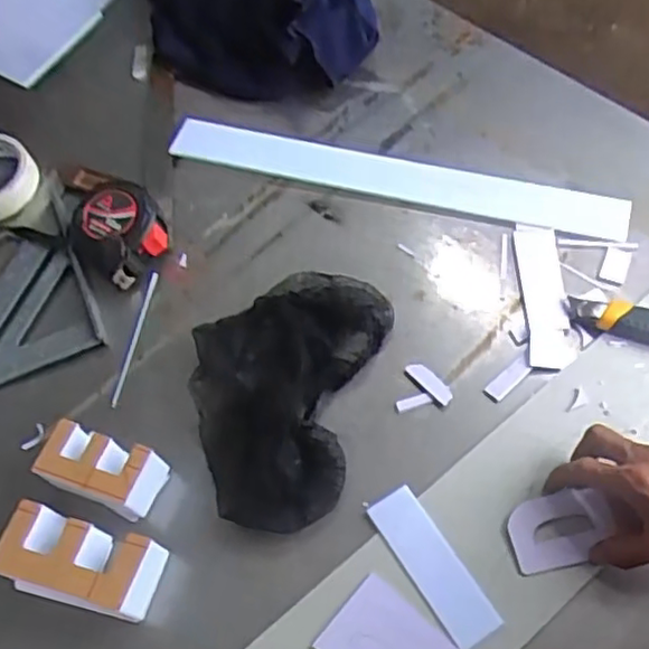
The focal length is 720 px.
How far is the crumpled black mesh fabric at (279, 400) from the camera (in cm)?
61.6
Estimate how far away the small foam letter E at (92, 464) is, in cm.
58.0
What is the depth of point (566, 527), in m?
0.554
